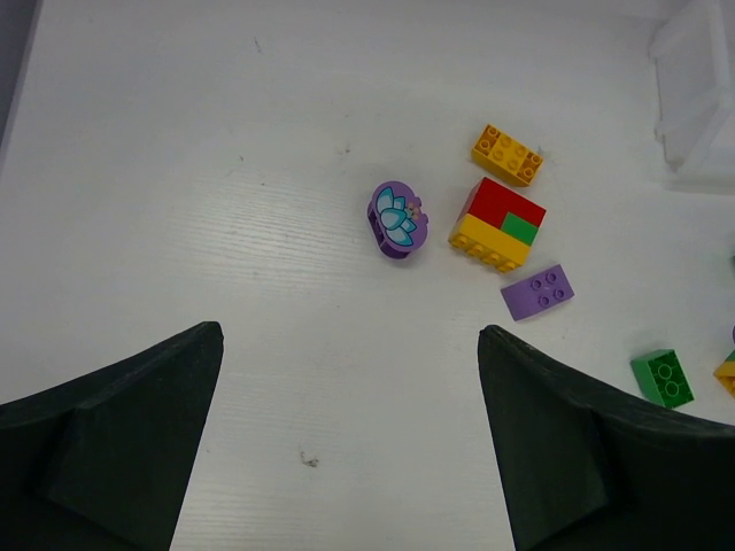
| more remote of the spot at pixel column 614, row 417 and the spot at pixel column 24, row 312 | spot at pixel column 24, row 312 |
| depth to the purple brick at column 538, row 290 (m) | 0.391 |
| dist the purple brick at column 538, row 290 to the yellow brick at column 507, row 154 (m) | 0.128 |
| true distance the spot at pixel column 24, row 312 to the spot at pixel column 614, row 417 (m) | 0.423 |
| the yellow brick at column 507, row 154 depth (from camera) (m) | 0.410 |
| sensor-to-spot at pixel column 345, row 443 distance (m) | 0.369 |
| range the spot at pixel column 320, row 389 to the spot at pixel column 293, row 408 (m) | 0.027 |
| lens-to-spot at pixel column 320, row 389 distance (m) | 0.374 |
